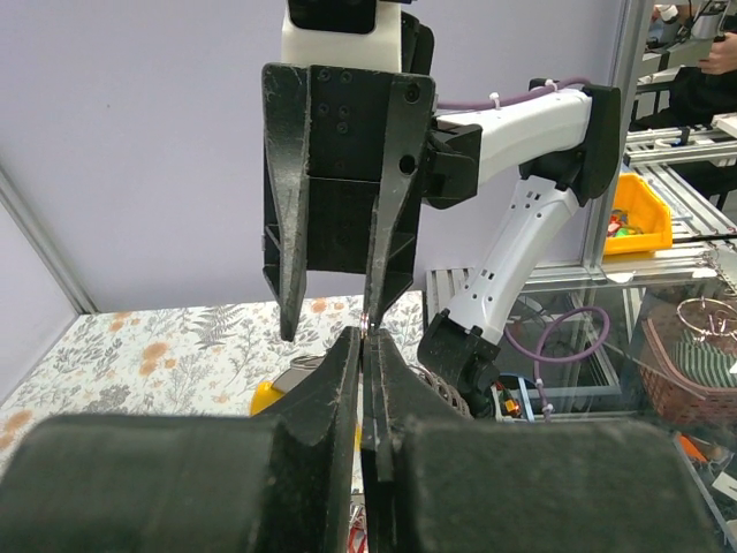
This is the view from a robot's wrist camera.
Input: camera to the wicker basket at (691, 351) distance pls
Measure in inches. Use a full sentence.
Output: By my estimate, the wicker basket at (691, 351) is 25 inches from the camera.
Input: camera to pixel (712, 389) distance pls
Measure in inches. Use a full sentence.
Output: By my estimate, pixel (712, 389) is 23 inches from the camera.
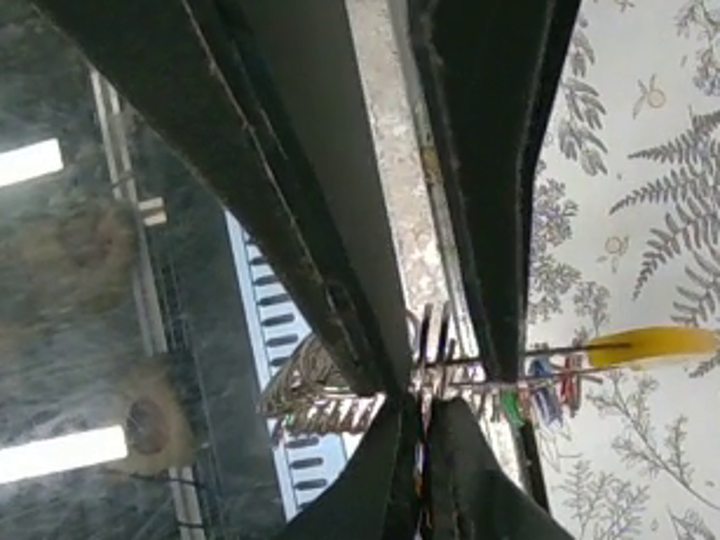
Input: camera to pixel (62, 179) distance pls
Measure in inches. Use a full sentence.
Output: By my estimate, pixel (62, 179) is 21 inches from the camera.
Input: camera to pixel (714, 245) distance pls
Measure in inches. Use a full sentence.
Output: By my estimate, pixel (714, 245) is 17 inches from the camera.
